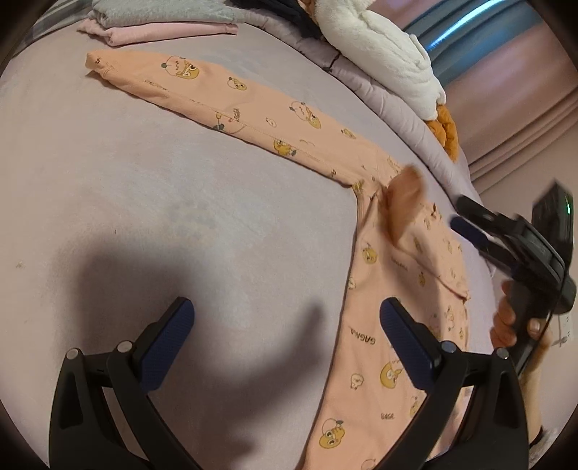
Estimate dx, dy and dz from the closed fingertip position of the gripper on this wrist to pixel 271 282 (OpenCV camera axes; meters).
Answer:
(-0.011, -0.007, 0.003)

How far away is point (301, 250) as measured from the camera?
0.157 metres

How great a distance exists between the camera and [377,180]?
0.856ft

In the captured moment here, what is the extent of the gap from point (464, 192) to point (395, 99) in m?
0.357

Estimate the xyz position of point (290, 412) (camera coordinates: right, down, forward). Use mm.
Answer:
(1, 103, 102)

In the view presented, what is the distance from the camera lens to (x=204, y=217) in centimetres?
12.6

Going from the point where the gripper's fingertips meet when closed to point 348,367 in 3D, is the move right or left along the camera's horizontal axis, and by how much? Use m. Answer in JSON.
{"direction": "right", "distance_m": 0.042}

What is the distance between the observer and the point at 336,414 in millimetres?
112

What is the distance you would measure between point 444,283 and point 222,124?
37.0cm

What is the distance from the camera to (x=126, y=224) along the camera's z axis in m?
0.097

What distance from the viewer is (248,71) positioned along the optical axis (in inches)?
9.14

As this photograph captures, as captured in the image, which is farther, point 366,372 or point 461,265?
point 461,265

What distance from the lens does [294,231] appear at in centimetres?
16.1

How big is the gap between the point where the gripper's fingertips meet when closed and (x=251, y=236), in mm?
44

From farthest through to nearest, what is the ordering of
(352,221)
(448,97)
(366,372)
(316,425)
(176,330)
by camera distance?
(448,97) → (352,221) → (366,372) → (316,425) → (176,330)

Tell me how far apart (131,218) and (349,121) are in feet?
1.121

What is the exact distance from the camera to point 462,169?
0.832m

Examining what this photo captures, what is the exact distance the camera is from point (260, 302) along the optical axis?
124mm

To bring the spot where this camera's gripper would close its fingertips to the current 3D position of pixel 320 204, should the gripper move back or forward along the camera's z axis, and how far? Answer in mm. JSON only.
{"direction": "forward", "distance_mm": 58}

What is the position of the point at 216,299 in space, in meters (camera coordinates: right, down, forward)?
(-0.039, 0.033, 0.111)

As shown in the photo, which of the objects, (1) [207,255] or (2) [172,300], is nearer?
(2) [172,300]

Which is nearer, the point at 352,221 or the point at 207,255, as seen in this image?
the point at 207,255

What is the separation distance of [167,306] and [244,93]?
216mm

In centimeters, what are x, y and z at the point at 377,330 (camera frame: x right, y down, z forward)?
(7.3, 7.7, 16.3)

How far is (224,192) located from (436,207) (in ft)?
1.415

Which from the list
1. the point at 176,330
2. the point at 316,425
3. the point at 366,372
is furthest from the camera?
the point at 366,372

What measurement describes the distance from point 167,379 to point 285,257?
0.104m
